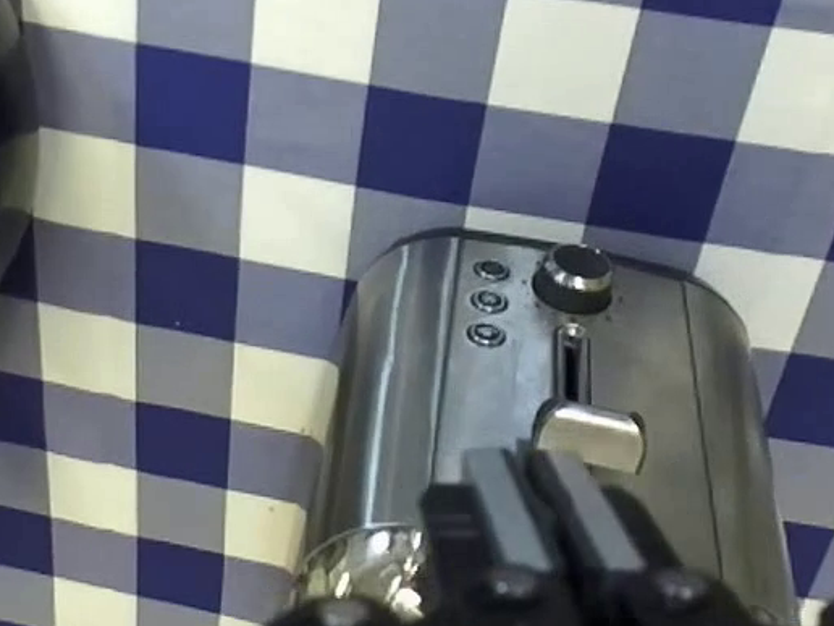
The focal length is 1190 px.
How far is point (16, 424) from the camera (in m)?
0.55
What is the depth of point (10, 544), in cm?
60.0
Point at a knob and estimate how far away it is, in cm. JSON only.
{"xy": [572, 279], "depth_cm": 40.0}
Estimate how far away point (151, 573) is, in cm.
59.3
